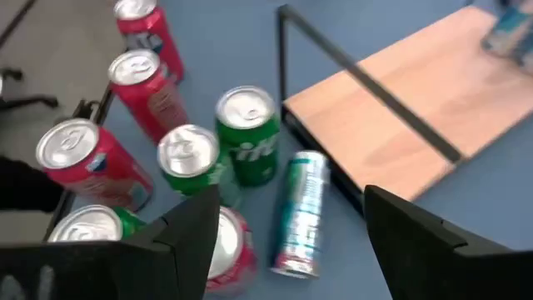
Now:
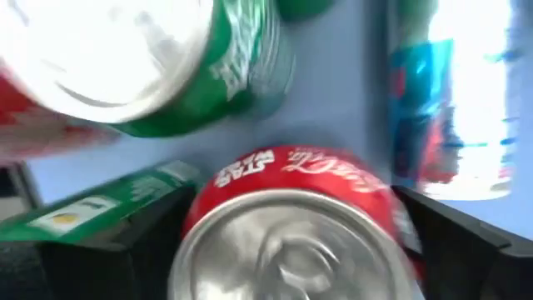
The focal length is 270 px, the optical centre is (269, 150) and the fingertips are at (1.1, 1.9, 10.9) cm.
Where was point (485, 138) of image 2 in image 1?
[305, 243]
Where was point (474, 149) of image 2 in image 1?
[301, 246]
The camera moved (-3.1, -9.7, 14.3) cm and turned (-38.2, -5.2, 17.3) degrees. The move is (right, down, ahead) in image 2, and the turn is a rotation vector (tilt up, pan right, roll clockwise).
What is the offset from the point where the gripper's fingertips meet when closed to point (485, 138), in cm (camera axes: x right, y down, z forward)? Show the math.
Match in image 1: (305, 243)
Lens distortion: small
Without the rotation = (305, 243) rotated by (38.2, 5.2, -17.3) degrees = (330, 39)
Disparity in x = 330 - 485 = -155 px
Pixels from centre = 330 - 269 = 61 px
Depth = (focal length · move right - pixels from centre · move ahead) / disparity = (270 · (-3.1) - 61 · 14.3) / (-155) = (-837 - 872.3) / (-155) = -1709.3 / (-155) = 11.0 cm
Right of the camera ≈ 9.0 cm
Down from the camera ≈ -0.5 cm
From the fingertips = (right, down, depth) - fingertips = (9.0, -0.5, 11.0) - (1.1, 1.9, 10.9) = (7.9, -2.4, 0.1) cm
Between the fingers? no
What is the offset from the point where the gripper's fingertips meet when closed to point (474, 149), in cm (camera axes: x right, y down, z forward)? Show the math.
Match in image 1: (301, 246)
Lens distortion: small
Without the rotation = (301, 246) rotated by (38.2, 5.2, -17.3) degrees = (327, 43)
Disparity in x = 327 - 474 = -147 px
Pixels from centre = 327 - 269 = 58 px
Depth = (focal length · move right - pixels from centre · move ahead) / disparity = (270 · (-3.1) - 58 · 14.3) / (-147) = (-837 - 829.4) / (-147) = -1666.4 / (-147) = 11.3 cm
Right of the camera ≈ 8.7 cm
Down from the camera ≈ -0.1 cm
From the fingertips = (right, down, depth) - fingertips = (8.7, -0.1, 11.3) - (1.1, 1.9, 10.9) = (7.6, -2.0, 0.4) cm
Between the fingers? no
